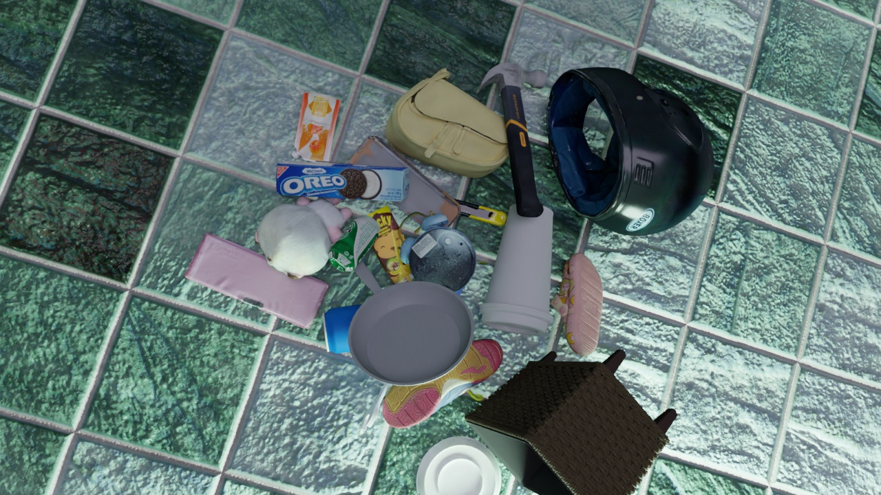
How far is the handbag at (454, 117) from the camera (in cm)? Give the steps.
Edge pixels: (403, 94), (494, 171)
True size across the view ~ 21.8 cm
Apparent size = sqrt((494 - 403)**2 + (171 - 94)**2) = 119 px
Focal length ~ 630 px
Distance from the camera = focal length * true size / apparent size = 630 * 21.8 / 119 = 115.4 cm
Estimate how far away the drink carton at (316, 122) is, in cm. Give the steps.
Edge pixels: (321, 94), (310, 161)
True size across the view ~ 12.3 cm
Apparent size = sqrt((321 - 310)**2 + (161 - 94)**2) = 68 px
Distance from the camera = focal length * true size / apparent size = 630 * 12.3 / 68 = 114.0 cm
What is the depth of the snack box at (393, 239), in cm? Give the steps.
Edge pixels: (381, 207), (396, 283)
True size across the view ~ 14.2 cm
Apparent size = sqrt((396 - 381)**2 + (283 - 207)**2) = 77 px
Distance from the camera = focal length * true size / apparent size = 630 * 14.2 / 77 = 116.2 cm
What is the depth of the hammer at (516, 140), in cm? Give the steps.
Edge pixels: (521, 68), (518, 215)
True size across the view ~ 26.4 cm
Apparent size = sqrt((521 - 518)**2 + (215 - 68)**2) = 147 px
Distance from the camera = focal length * true size / apparent size = 630 * 26.4 / 147 = 113.1 cm
